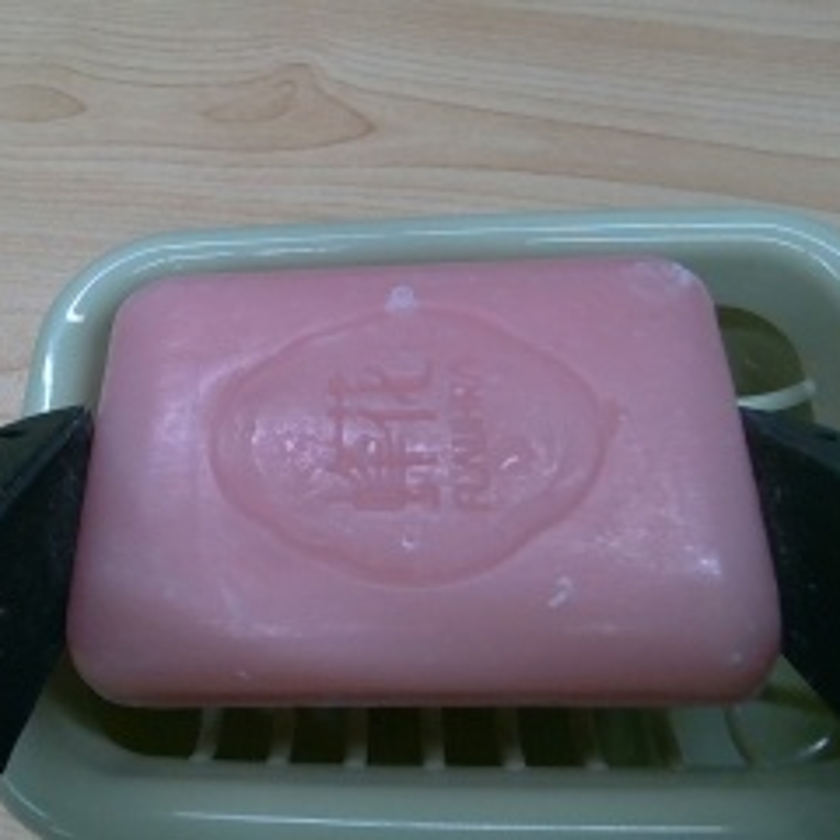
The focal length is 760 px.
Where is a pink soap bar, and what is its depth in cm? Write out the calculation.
Pixel: (421, 509)
Opposite edges: (92, 481), (750, 481)
Span in pixels = 750 - 92 = 658 px
Physical span ≈ 6.8 cm
Distance from the camera = focal length × physical span / span in pixels = 760 × 6.8 / 658 = 7.9 cm
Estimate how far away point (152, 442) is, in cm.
8.5
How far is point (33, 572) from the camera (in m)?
0.07
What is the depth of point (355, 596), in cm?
8.2
